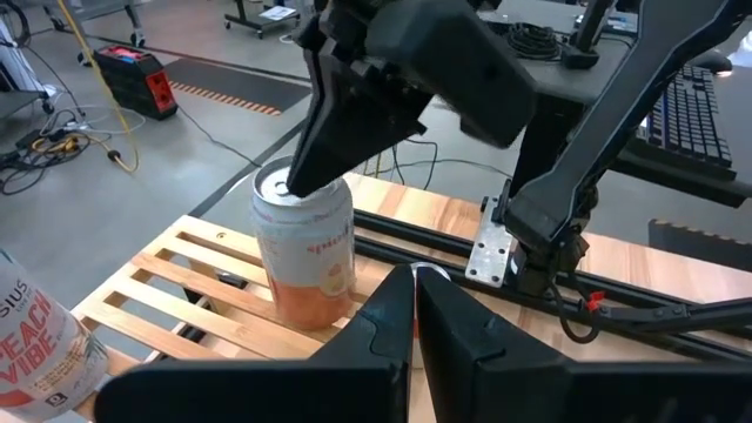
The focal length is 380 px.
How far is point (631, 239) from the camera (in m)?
1.807
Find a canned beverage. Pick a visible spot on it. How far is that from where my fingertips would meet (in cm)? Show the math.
Where the fingertips would meet: pixel (414, 281), depth ≈ 11.0 cm
Canned beverage: pixel (303, 225), depth ≈ 22.7 cm
Ahead = object depth - fingertip depth = 22.7 - 11.0 = 11.7 cm
Right of the fingertips ≈ -5.5 cm
Down from the fingertips ≈ -1.3 cm
Straight-line distance = sqrt(ahead^2 + right^2 + down^2) = sqrt(11.7^2 + (-5.5)^2 + (-1.3)^2) = 13.0 cm
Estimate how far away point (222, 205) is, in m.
1.959
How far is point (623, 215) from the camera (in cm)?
192.5
